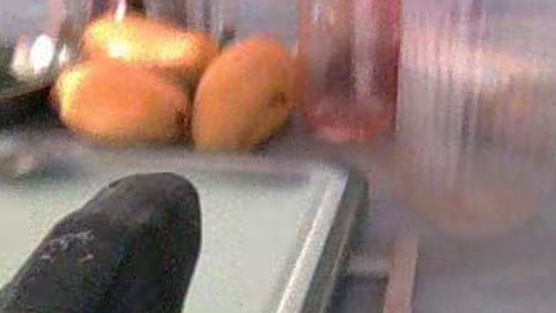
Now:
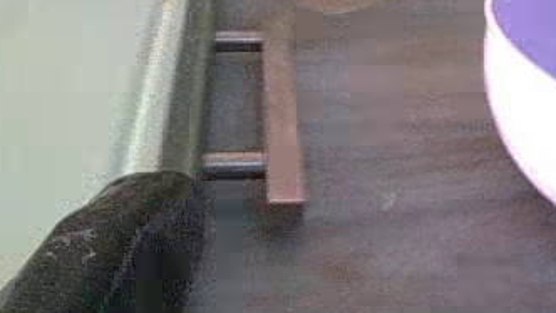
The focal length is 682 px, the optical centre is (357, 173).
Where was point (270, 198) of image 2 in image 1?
out of view
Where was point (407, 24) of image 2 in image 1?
[542, 251]
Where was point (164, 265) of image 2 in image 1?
on the gripper
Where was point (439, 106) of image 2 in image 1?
out of view
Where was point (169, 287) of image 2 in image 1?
on the gripper
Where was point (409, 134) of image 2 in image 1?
out of view
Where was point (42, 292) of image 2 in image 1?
on the gripper
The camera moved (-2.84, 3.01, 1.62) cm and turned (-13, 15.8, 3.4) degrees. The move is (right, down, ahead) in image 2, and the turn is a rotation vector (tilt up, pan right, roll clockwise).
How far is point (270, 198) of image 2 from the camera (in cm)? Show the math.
Match in image 1: out of view, so can't triangulate
Depth by eye ≈ 19.6 cm
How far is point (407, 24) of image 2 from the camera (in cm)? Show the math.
Match in image 1: (542, 251)
Lens distortion: small
Without the rotation = (542, 251) rotated by (13, -15.8, -3.4) degrees = (349, 89)
Shift in y = 89 - 24 = 65 px
Pixels from centre = 89 - 173 = -84 px
Depth = (focal length · move down - pixels from centre · move ahead) / shift = (682 · 3.01 - (-84) · 1.62) / 65 = (2052.82 - (-136.08)) / 65 = 2188.9 / 65 = 33.7 cm
